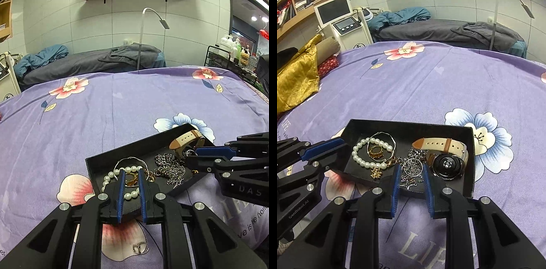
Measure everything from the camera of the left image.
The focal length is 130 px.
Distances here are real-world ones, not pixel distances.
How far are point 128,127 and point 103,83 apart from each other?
27.6 cm

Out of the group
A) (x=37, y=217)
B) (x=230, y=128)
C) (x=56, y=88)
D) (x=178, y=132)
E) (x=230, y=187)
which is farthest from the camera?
(x=56, y=88)

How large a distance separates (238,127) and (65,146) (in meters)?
0.44

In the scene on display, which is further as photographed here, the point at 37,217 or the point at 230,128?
the point at 230,128

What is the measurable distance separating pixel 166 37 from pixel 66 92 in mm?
1256

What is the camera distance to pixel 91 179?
0.15 m

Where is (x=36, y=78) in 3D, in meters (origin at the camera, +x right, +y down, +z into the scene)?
(-0.944, -0.561, 0.872)

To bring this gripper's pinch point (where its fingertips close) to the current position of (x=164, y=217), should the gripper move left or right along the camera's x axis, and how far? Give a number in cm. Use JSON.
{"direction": "right", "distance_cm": 1.9}

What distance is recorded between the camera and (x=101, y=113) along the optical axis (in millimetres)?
322

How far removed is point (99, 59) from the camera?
0.74m

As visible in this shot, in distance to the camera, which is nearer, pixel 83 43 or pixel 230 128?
pixel 230 128

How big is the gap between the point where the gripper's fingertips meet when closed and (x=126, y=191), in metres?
0.07

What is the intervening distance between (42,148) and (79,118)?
4.79 inches

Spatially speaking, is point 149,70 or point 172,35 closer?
point 149,70

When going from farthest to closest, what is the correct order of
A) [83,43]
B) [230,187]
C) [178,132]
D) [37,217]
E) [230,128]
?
[83,43] → [230,128] → [178,132] → [37,217] → [230,187]

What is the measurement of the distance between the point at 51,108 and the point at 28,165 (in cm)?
21.8

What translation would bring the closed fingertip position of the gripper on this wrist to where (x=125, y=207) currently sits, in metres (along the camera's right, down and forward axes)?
(-0.010, 0.062, 0.028)

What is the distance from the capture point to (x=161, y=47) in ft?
3.79

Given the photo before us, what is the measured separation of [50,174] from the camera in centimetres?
18.5

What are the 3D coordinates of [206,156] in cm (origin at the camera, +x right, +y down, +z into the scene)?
(8.1, 2.4, 12.6)

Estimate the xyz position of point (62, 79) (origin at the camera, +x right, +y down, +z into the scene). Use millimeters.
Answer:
(-331, -259, 482)

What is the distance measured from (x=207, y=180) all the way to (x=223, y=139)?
12.3 cm

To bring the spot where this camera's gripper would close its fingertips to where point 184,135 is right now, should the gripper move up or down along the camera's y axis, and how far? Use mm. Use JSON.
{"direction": "up", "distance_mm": 39}

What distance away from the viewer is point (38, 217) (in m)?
0.12

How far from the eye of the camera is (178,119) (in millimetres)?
302

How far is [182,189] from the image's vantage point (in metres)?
0.16

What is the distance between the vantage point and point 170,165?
20.6 cm
